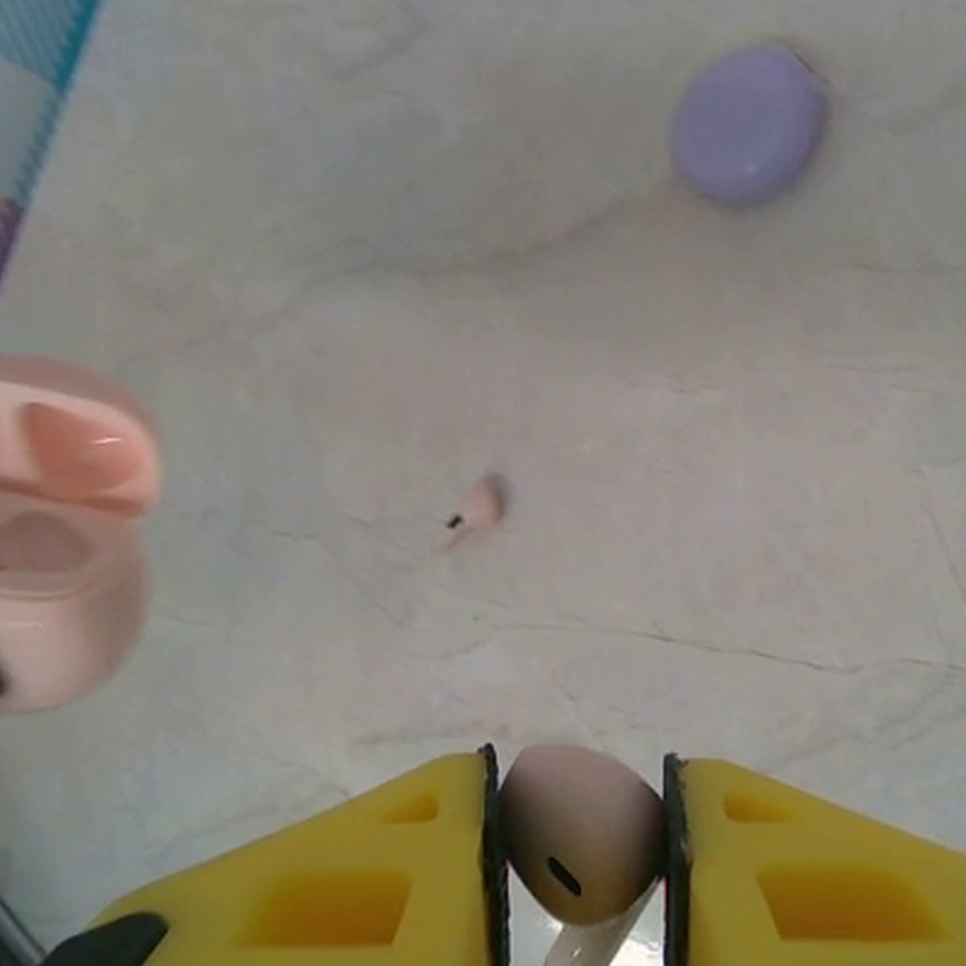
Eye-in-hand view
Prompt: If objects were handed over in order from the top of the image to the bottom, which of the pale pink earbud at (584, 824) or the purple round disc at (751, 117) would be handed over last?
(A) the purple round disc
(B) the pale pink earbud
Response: B

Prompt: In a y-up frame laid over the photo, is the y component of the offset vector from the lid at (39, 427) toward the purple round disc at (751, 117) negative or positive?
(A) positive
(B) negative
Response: A

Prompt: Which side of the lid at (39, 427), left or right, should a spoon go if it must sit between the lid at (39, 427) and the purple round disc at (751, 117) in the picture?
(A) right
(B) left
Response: A

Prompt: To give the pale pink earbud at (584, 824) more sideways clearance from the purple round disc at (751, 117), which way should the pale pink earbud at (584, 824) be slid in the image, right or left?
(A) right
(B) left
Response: B

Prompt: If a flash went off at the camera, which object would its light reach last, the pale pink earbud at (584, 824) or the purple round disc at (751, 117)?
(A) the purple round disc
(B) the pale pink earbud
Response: A

